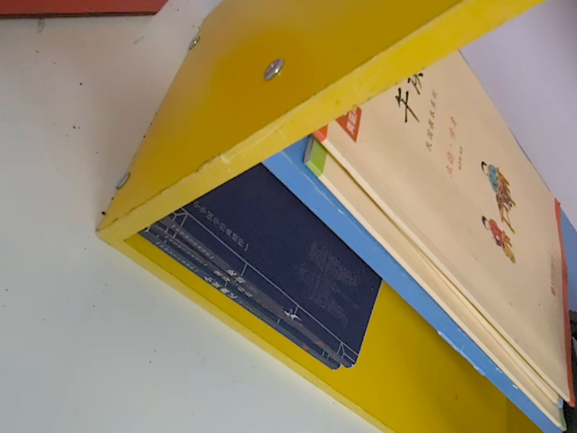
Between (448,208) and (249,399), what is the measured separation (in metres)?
0.18

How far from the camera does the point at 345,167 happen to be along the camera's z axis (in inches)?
9.00

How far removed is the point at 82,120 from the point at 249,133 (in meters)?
0.15

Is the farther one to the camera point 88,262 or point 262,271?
point 262,271

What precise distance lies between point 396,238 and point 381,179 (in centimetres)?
2.8

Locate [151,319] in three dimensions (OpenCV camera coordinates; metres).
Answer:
(-0.085, 0.060, 0.309)

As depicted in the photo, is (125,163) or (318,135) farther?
(125,163)

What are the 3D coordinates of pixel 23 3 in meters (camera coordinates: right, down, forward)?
(-0.148, -0.110, 0.286)

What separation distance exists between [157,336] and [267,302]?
0.242ft

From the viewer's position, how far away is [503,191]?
36.4 cm

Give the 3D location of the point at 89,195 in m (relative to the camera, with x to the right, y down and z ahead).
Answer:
(-0.119, -0.011, 0.303)

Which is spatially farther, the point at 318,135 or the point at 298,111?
the point at 318,135

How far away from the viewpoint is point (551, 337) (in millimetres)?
347

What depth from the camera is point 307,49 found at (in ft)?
0.72

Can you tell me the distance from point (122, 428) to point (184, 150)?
14.9 centimetres

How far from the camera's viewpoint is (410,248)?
0.838ft

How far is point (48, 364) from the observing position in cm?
26.0

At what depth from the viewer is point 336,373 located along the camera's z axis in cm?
40.4

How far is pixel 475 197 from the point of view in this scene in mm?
325

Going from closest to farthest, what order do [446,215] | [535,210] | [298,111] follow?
[298,111], [446,215], [535,210]

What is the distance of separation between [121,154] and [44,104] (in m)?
0.05

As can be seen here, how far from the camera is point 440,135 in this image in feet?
1.03

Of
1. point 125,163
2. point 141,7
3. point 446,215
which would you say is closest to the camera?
point 446,215
